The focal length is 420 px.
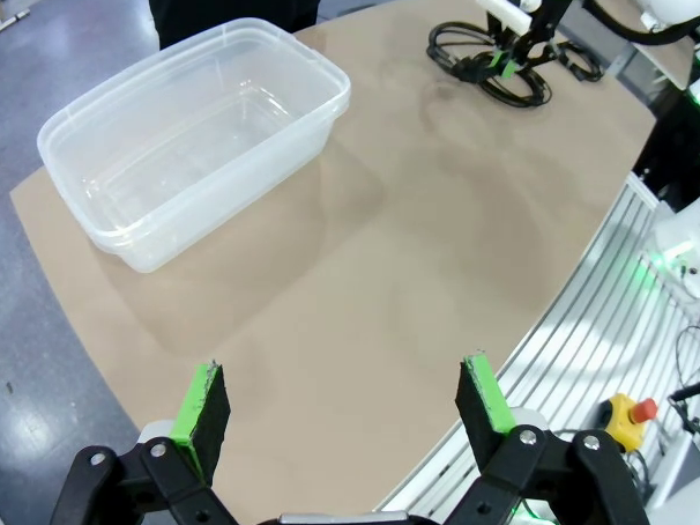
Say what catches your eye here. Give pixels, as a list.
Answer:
- held cable [483,74]

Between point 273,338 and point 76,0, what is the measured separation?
2.99 meters

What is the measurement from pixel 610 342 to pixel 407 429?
1.661 feet

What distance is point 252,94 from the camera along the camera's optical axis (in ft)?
1.82

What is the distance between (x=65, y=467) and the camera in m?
1.02

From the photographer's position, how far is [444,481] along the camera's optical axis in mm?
525

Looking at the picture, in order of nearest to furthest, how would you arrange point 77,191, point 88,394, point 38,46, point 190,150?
point 77,191 < point 190,150 < point 88,394 < point 38,46

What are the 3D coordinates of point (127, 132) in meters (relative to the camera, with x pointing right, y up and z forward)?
(-0.284, 0.167, 0.466)

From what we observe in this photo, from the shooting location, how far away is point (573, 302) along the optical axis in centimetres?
69.6

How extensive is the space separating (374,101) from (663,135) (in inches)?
69.72

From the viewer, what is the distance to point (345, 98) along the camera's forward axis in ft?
1.48

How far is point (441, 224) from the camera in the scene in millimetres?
530

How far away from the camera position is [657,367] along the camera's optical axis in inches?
26.57

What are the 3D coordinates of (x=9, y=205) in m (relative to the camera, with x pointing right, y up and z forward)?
(-1.449, 0.247, 1.354)

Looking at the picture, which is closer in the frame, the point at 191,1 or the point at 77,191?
the point at 77,191

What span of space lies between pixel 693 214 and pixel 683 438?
0.48 m

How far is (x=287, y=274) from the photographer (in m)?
0.46

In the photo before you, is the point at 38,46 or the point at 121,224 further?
the point at 38,46
